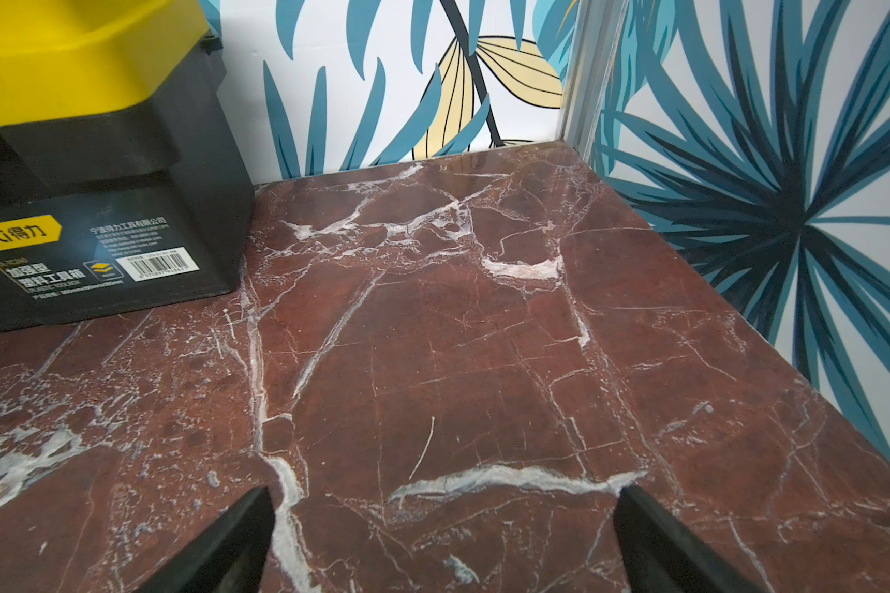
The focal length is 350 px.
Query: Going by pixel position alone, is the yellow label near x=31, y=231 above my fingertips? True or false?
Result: true
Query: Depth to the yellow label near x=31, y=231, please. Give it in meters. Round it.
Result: 0.20 m
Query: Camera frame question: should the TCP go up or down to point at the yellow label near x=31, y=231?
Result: up
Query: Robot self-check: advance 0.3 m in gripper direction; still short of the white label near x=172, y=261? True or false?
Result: false
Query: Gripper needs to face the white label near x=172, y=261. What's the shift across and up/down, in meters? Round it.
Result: 0.18 m left; 0.01 m up
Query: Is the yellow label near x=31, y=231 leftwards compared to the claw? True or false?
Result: true
